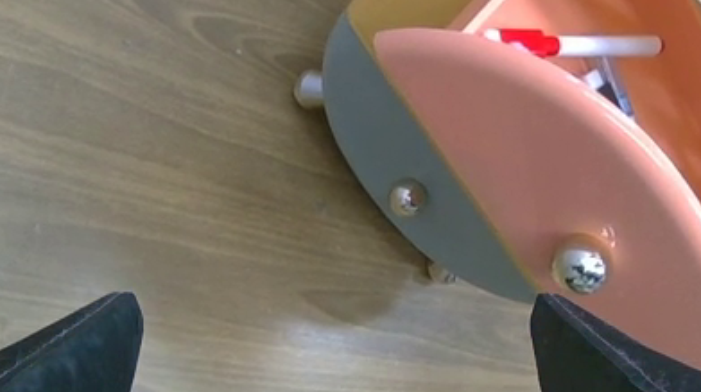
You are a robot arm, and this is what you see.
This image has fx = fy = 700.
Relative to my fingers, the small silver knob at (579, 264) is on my right.
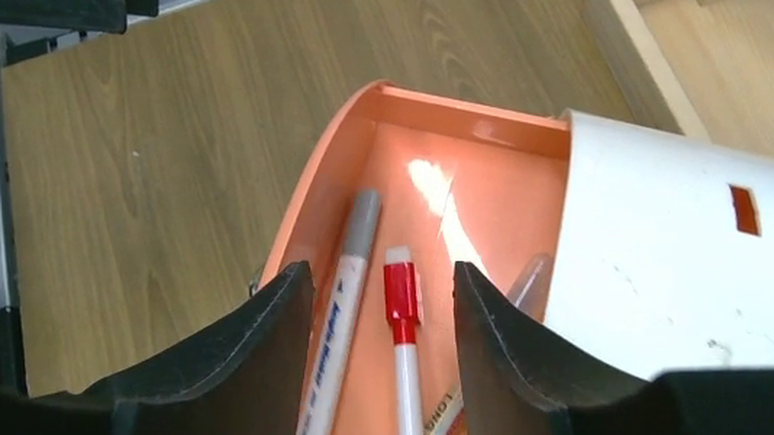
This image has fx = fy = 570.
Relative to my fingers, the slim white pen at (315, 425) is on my left.
